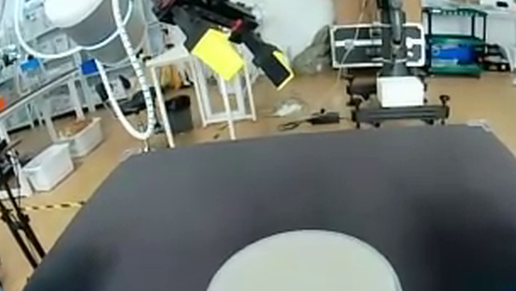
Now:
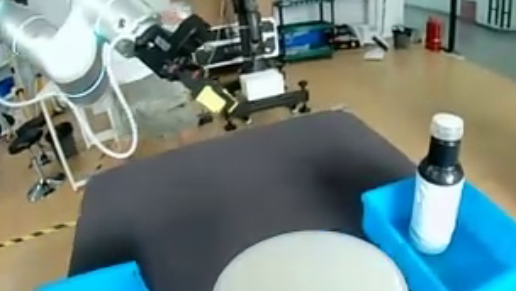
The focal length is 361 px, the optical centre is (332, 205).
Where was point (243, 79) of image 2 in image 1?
[380, 82]
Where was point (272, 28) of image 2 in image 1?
[419, 35]
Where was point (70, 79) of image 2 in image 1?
[78, 18]
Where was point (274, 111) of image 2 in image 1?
[408, 122]
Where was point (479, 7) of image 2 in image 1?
out of view
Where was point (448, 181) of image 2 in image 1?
out of view
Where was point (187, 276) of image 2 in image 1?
out of view
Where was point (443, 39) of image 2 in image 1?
out of view
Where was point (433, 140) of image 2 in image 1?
out of view
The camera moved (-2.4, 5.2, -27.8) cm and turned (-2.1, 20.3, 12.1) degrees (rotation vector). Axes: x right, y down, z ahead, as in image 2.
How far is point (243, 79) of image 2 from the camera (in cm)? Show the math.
In image 1: (380, 82)
Lens distortion: too large to triangulate
Depth by eye ≈ 253.3 cm
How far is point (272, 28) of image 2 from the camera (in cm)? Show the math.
In image 1: (419, 35)
Lens distortion: too large to triangulate
Depth by eye ≈ 338.9 cm
